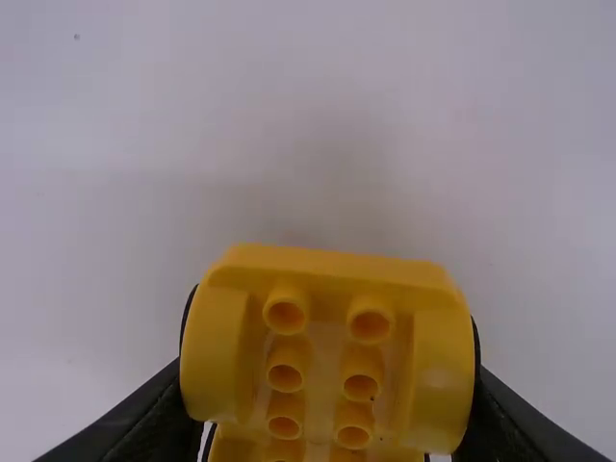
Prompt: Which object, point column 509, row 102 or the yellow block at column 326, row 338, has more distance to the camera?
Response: Point column 509, row 102.

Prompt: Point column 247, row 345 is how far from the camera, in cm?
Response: 7.2 centimetres.

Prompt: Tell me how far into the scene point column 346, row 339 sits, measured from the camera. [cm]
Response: 7.3 centimetres.

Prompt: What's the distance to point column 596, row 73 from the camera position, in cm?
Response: 11.2 centimetres.

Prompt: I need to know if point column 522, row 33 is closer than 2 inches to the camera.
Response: No.

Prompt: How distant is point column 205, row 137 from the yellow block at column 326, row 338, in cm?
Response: 8.4 centimetres.

